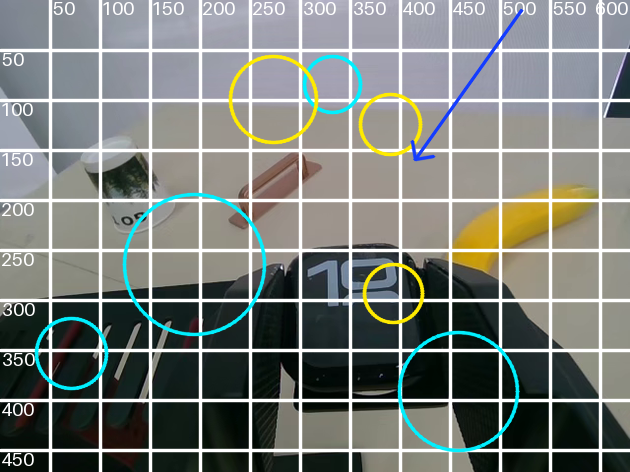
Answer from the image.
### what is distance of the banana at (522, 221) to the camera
32.0 cm

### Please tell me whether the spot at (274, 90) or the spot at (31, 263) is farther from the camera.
the spot at (274, 90)

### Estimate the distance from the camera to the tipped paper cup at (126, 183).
42.8 cm

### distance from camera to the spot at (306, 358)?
8.4 cm

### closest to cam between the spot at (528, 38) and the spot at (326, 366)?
the spot at (326, 366)

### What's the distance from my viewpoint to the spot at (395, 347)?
8.3 cm

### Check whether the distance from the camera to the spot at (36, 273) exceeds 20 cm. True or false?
true

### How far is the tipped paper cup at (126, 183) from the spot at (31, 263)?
15.3 cm

